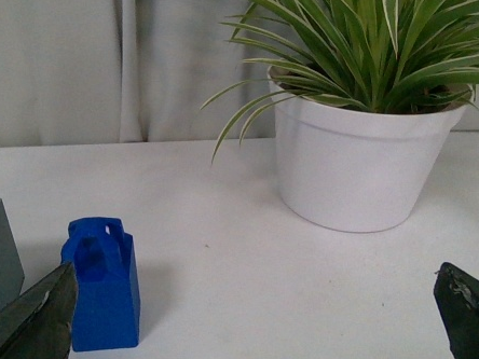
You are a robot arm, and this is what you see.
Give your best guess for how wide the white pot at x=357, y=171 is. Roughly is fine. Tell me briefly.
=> Side to side, the width of the white pot at x=357, y=171 is about 14 cm.
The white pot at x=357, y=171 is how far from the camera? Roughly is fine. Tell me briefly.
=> Looking through the camera, the white pot at x=357, y=171 is about 37 cm away.
